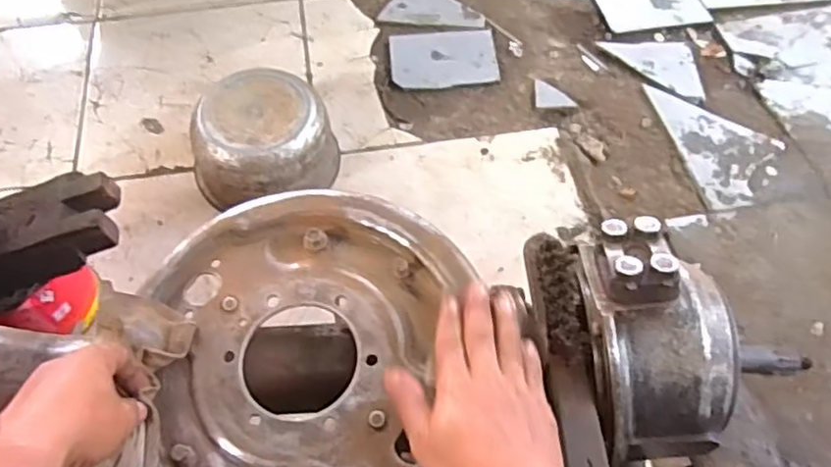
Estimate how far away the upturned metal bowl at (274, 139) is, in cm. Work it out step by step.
Endpoints: (189, 139), (336, 139)
Physical span ~ 23.0 cm
Span in pixels = 336 - 189 = 147 px
Focal length ~ 650 px
Depth = focal length * physical span / span in pixels = 650 * 23.0 / 147 = 101.7 cm
